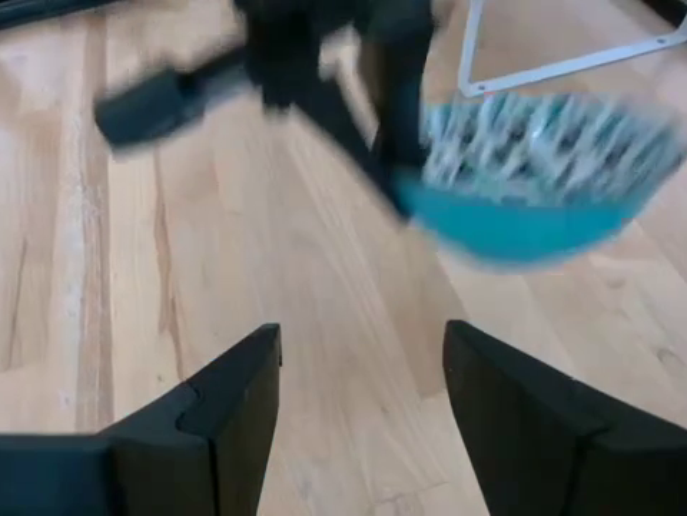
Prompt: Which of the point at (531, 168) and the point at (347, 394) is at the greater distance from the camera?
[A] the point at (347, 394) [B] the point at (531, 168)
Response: [A]

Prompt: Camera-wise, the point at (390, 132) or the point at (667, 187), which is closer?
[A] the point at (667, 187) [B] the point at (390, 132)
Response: [B]

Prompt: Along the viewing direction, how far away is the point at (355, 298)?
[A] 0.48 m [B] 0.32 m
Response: [B]

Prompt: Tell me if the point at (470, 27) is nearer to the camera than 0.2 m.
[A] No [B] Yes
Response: [A]

